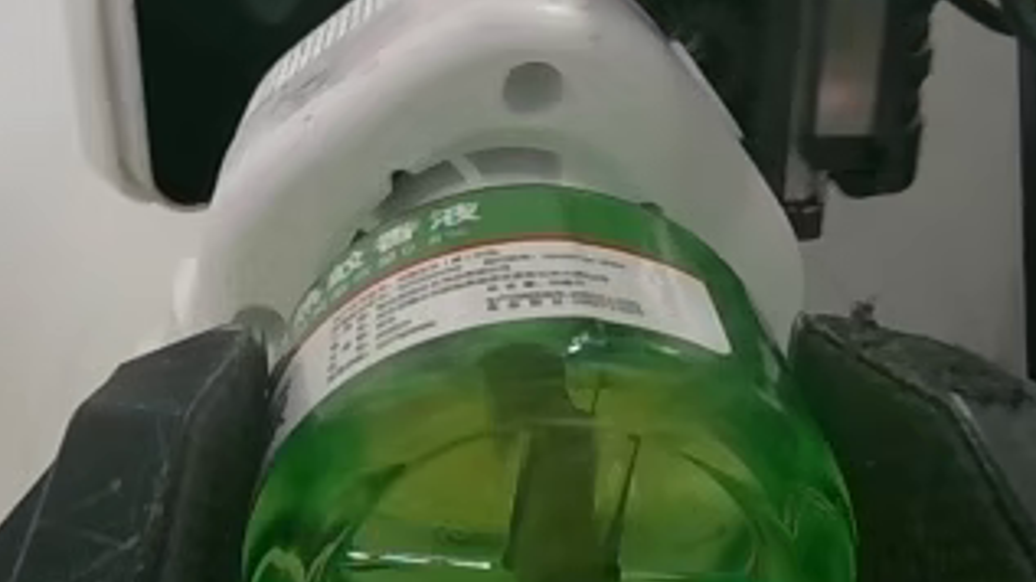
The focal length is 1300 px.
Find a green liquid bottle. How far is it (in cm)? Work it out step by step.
Position in the image: (550, 544)
Edge pixels: (259, 503), (844, 503)
Size in the image = 844 - 259 = 585 px
Physical size ≈ 3.8 cm
Depth = focal length * physical size / size in the image = 1300 * 3.8 / 585 = 8.4 cm
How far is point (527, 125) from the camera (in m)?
0.115
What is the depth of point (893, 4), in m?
0.149
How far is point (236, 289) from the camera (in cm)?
12.3
